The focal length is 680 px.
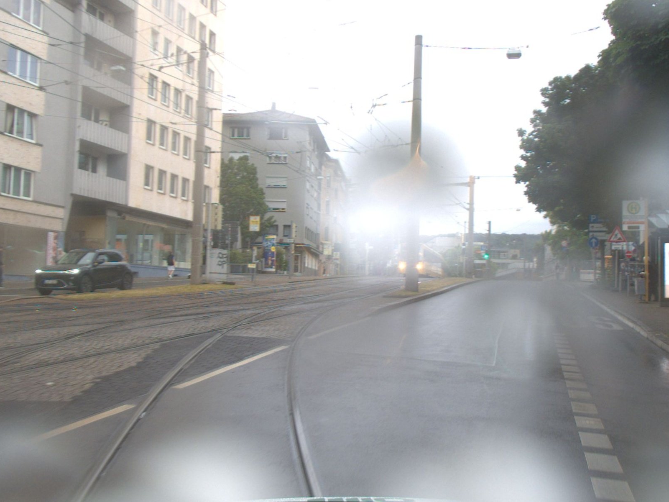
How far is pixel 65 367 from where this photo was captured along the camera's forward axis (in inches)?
331

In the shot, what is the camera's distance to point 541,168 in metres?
35.3

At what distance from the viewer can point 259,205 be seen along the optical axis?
7265 cm

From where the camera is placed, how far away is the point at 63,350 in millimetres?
9710

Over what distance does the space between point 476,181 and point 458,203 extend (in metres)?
2.33

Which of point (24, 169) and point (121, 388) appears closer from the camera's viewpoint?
point (121, 388)

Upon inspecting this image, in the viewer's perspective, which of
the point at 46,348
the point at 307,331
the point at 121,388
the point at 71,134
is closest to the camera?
the point at 121,388

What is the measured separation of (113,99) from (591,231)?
29.2m

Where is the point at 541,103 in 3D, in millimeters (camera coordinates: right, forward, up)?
(11281, 36923, 7689)

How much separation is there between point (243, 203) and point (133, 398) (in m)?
66.1

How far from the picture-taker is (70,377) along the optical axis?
25.6 ft

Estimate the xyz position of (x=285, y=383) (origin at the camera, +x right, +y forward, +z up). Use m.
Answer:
(-0.57, 7.96, -1.48)

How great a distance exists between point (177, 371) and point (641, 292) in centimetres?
1972

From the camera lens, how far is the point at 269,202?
78.5 meters

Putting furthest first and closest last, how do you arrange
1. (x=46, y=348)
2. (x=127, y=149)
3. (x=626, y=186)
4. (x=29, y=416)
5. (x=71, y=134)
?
1. (x=127, y=149)
2. (x=71, y=134)
3. (x=626, y=186)
4. (x=46, y=348)
5. (x=29, y=416)

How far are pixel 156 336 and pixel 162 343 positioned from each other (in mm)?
678

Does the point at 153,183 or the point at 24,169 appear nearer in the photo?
the point at 24,169

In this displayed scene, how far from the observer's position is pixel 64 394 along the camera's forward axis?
6.95m

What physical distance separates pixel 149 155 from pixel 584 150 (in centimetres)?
2569

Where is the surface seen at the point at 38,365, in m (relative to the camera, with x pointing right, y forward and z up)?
(-3.79, 8.61, -1.40)

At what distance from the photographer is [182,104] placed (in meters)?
46.0

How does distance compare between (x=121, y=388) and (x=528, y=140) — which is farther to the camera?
(x=528, y=140)

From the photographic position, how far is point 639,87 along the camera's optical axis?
1161 cm
